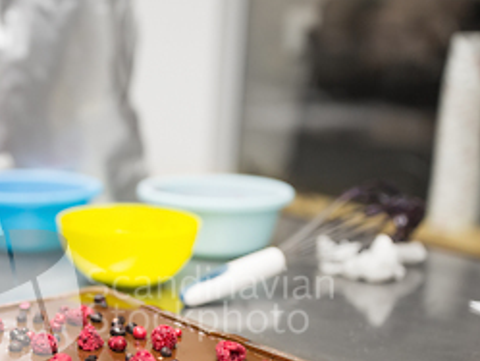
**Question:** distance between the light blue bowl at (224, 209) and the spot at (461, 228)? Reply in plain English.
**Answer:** Around 0.53 m.

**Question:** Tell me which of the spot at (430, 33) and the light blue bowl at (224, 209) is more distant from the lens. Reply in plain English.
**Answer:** I'd go with the spot at (430, 33).

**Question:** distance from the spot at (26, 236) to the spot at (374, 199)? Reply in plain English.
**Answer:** Estimated: 0.46 m.

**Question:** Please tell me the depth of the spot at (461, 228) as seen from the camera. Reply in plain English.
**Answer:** Looks like 1.68 m.

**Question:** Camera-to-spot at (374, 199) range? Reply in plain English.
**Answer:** 1.43 m or so.

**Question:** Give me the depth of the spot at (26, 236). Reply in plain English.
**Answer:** Depth: 1.39 m.

